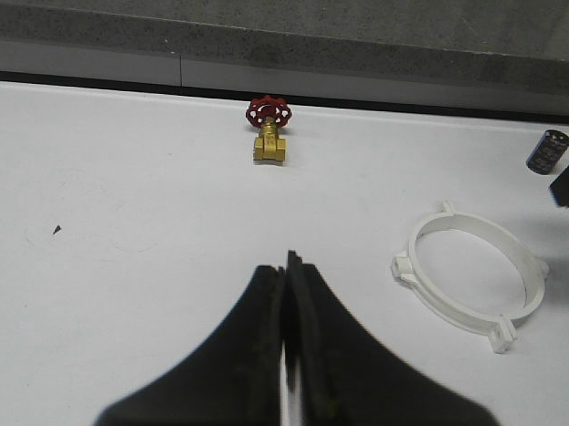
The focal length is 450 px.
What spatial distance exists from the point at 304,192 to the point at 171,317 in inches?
7.46

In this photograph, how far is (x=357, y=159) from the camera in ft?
1.692

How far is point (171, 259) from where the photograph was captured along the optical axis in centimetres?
38.6

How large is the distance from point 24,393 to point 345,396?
1.006 ft

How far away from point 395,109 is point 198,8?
0.922 feet

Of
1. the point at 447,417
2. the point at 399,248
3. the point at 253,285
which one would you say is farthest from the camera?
the point at 399,248

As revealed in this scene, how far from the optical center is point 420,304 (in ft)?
1.266

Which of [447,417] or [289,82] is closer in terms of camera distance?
[447,417]

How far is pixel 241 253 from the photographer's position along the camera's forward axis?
401 millimetres

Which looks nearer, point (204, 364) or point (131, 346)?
point (204, 364)

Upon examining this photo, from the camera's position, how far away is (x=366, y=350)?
0.080 m

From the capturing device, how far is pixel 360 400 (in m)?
0.065

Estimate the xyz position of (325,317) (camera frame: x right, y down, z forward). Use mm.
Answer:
(8, 21, 93)

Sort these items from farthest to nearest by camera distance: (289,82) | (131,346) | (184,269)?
(289,82)
(184,269)
(131,346)

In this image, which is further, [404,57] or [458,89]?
[458,89]

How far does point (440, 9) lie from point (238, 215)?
1.397ft

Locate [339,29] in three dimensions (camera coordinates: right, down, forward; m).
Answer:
(0.065, -0.218, 0.523)

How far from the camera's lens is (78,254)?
1.239ft

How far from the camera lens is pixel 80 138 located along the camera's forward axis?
0.481 meters

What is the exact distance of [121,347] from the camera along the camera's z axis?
1.076 ft

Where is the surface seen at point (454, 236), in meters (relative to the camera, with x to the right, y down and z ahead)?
(0.168, 0.023, 0.448)

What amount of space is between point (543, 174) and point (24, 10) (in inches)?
24.23

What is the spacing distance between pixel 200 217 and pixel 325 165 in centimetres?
15.9
